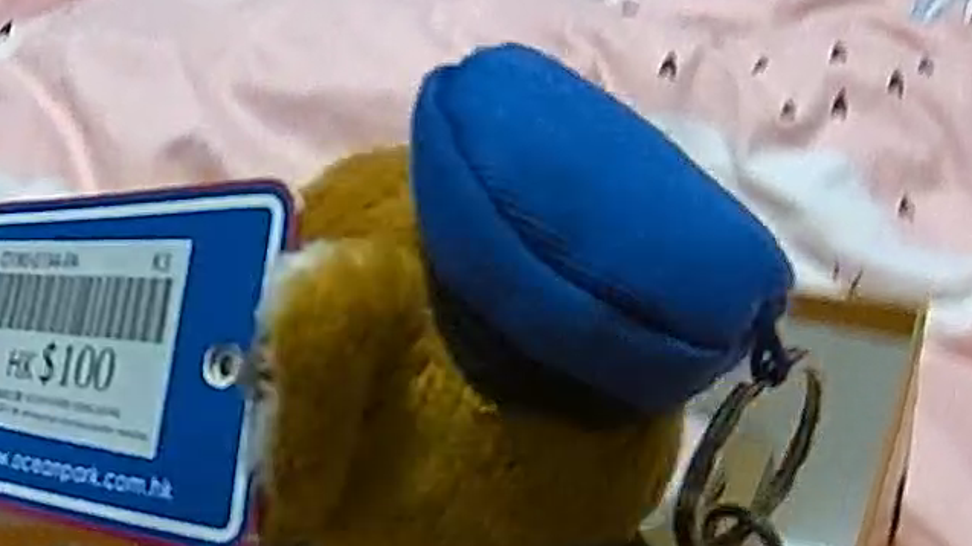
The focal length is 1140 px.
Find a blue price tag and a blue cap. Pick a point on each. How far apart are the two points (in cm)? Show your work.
Blue price tag: at (95, 366), depth ~ 10.7 cm
Blue cap: at (577, 241), depth ~ 8.8 cm
Difference in the image plane ~ 4.5 cm
Depth difference = 10.7 - 8.8 = 1.9 cm
Straight-line distance = sqrt(difference in the image plane**2 + depth difference**2) = sqrt(4.5**2 + 1.9**2) = 4.9 cm
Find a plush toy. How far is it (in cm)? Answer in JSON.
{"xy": [501, 310], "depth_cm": 8.8}
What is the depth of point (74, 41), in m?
0.629
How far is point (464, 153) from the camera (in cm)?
9.2
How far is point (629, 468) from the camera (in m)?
0.098
